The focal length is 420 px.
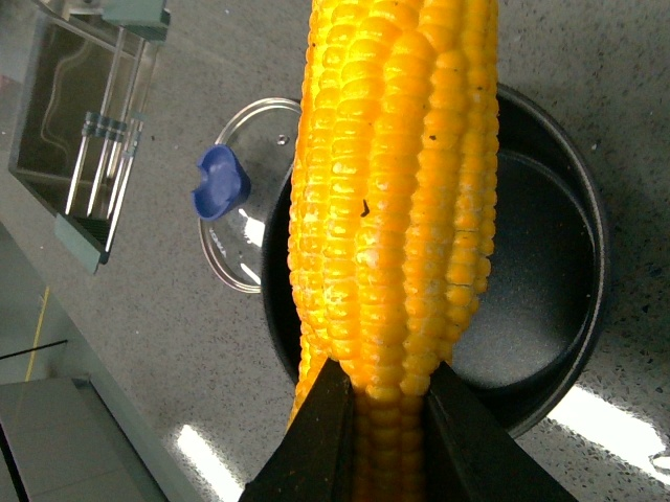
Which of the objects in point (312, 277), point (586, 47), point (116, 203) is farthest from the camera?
point (116, 203)

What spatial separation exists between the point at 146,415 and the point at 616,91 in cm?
52.3

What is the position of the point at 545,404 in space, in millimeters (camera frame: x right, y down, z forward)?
(74, 52, 145)

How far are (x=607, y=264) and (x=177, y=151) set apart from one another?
17.49 inches

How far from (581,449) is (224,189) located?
0.28m

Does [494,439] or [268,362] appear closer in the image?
[494,439]

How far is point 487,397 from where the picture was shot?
229mm

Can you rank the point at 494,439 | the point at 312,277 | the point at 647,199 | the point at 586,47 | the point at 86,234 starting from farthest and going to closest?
the point at 86,234, the point at 586,47, the point at 647,199, the point at 312,277, the point at 494,439

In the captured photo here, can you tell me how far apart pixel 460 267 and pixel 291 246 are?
3.7cm

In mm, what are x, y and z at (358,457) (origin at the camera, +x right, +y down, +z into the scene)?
(4, 40, 82)

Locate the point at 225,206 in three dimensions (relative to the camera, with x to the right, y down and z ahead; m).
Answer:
(-0.084, -0.038, 0.317)

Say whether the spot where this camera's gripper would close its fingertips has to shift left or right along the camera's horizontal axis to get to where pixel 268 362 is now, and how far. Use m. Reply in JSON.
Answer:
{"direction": "left", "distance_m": 0.065}

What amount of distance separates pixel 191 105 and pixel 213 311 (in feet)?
0.76

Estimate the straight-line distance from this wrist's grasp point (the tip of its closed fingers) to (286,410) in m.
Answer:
0.26

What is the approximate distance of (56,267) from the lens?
0.69m

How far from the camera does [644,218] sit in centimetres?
19.7

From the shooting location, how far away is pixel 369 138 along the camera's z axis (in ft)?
0.27

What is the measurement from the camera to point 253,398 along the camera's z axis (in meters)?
0.36

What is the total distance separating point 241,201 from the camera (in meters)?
0.33

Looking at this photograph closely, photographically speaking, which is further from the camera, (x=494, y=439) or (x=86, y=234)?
(x=86, y=234)

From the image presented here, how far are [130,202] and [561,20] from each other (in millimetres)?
500

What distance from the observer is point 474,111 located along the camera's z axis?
83 millimetres

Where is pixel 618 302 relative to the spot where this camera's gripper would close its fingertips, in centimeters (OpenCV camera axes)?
(12.9, 0.0, 10.1)

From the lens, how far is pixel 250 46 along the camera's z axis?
39.8 cm

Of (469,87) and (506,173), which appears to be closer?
(469,87)

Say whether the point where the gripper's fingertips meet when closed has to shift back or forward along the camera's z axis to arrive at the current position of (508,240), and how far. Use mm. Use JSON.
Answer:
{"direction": "forward", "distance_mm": 131}

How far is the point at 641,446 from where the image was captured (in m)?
0.19
